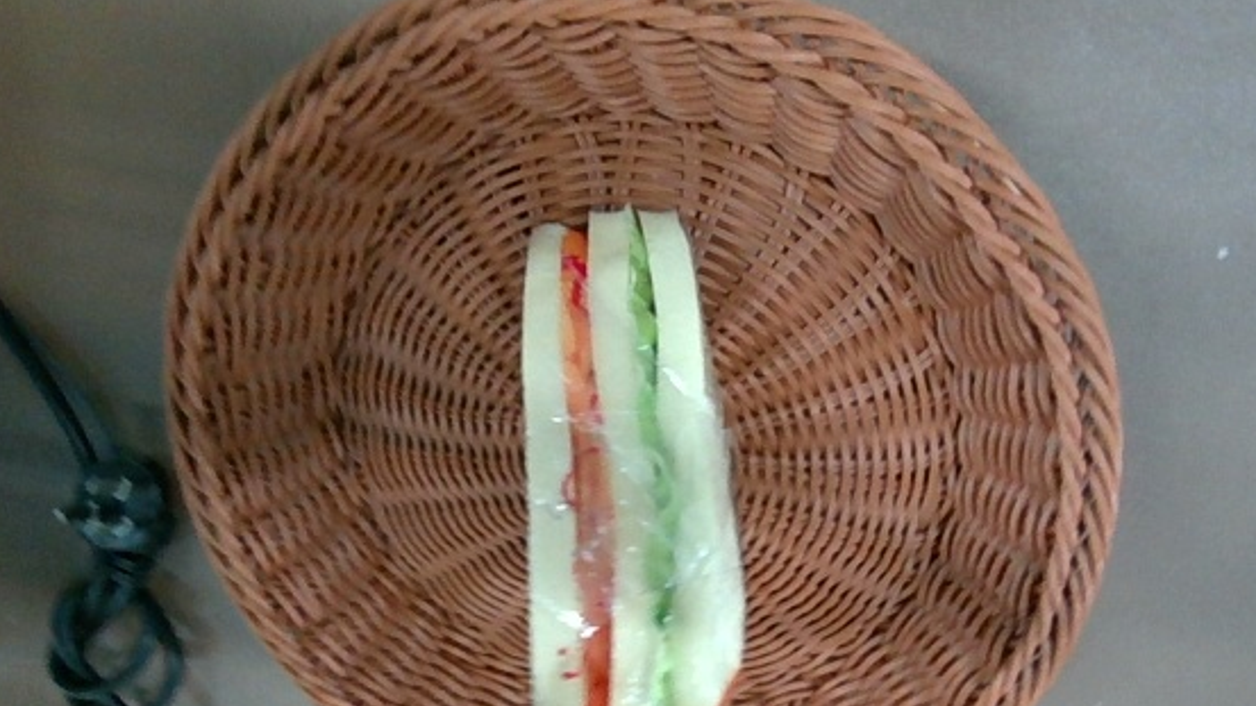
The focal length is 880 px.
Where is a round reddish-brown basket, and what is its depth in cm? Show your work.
Pixel: (916, 366)
Edge pixels: (179, 259), (1103, 553)
Size in the image = sqrt((1103 - 179)^2 + (553 - 259)^2) = 970 px
True size ≈ 27.9 cm
Depth = focal length * true size / size in the image = 880 * 27.9 / 970 = 25.3 cm
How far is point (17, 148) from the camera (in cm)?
31.1
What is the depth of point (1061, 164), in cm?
25.6
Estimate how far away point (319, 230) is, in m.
0.273
